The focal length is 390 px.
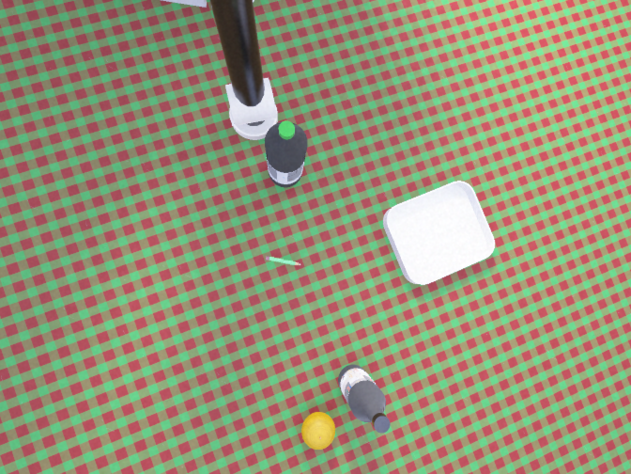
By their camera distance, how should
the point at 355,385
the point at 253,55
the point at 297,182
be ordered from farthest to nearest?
the point at 297,182, the point at 355,385, the point at 253,55

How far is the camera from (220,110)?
104.1cm

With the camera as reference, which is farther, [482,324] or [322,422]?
[482,324]

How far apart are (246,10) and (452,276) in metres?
0.79

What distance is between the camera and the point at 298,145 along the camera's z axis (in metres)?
0.78

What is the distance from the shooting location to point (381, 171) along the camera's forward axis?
3.489ft

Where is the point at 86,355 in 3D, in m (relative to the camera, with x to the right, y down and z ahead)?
(-0.540, 0.281, 0.964)

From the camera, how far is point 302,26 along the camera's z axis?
108.0 cm

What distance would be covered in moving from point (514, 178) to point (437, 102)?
30.7 cm

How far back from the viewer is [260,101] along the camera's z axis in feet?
2.97

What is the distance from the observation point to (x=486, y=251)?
105.4cm

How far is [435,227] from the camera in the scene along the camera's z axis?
106.0cm

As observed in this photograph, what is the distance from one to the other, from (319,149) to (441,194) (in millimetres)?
356

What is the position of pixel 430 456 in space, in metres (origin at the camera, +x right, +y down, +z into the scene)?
(0.300, 0.568, 1.009)

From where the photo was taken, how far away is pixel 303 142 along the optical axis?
0.80 meters

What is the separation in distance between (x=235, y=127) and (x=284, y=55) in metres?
0.25

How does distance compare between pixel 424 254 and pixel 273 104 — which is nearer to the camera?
pixel 273 104
